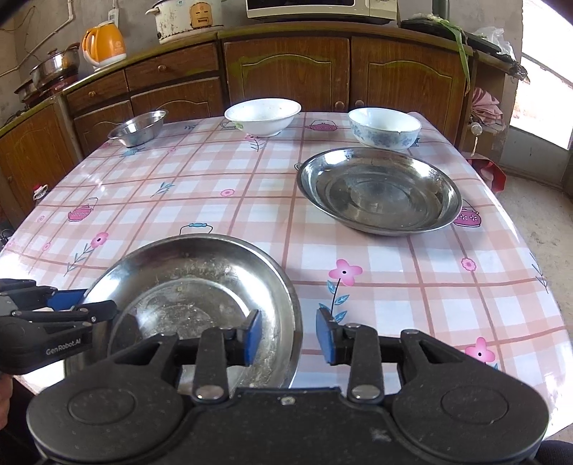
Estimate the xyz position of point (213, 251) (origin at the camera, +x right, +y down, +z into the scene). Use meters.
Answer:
(-0.061, 0.000, 0.217)

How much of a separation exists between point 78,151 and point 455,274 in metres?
1.382

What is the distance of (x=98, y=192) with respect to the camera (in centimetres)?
40.1

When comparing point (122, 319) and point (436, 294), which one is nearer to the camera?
point (122, 319)

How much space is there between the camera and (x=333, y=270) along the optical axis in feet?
0.813

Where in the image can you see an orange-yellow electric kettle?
(105, 43)

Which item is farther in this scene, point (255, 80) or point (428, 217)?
point (255, 80)

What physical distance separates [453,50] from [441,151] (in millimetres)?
441

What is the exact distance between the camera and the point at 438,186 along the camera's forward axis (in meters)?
0.309

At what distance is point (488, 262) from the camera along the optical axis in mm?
235

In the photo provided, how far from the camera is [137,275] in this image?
21.1 centimetres

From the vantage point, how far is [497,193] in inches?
35.62

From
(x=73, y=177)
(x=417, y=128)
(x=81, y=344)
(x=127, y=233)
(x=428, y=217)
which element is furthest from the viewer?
(x=73, y=177)

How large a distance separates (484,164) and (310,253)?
41.75 inches

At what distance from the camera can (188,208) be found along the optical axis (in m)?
0.334

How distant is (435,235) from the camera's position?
10.69 inches

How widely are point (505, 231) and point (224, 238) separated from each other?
337 millimetres

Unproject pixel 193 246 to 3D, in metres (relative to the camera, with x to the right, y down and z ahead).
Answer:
(-0.080, -0.004, 0.219)
